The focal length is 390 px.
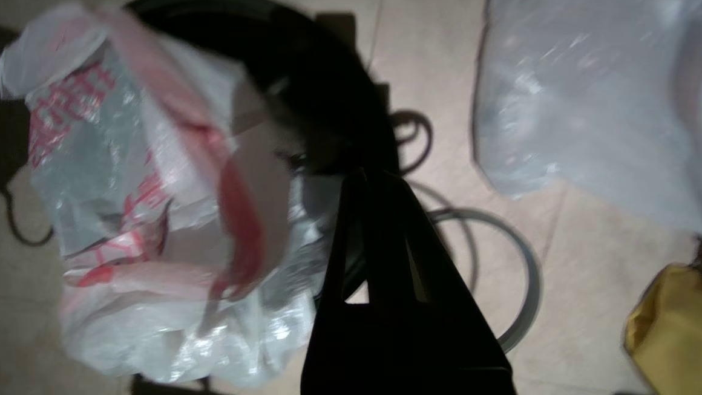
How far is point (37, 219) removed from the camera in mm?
536

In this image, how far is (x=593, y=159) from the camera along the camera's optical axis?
1.508ft

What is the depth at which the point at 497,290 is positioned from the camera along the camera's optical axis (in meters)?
0.56

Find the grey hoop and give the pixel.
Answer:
[531, 294]

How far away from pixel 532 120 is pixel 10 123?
2.181 feet

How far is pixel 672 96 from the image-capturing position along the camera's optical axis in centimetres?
43.9

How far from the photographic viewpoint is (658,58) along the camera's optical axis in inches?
17.03

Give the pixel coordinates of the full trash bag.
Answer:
(139, 221)

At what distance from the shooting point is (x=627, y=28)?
1.398 feet

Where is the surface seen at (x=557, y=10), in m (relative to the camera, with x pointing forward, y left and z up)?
(0.423, -0.226, 0.205)

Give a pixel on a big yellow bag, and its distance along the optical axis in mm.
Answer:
(672, 336), 513 mm

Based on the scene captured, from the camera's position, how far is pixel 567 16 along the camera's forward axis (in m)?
0.42

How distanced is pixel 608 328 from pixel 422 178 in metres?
0.37

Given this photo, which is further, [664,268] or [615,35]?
[664,268]

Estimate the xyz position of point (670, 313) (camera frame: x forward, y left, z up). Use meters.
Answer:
(0.522, -0.433, -0.157)

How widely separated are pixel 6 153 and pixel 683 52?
842 millimetres

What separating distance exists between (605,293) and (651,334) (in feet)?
0.25

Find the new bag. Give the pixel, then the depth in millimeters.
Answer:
(593, 99), 443 millimeters

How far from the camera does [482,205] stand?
20.81 inches

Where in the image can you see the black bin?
(321, 88)
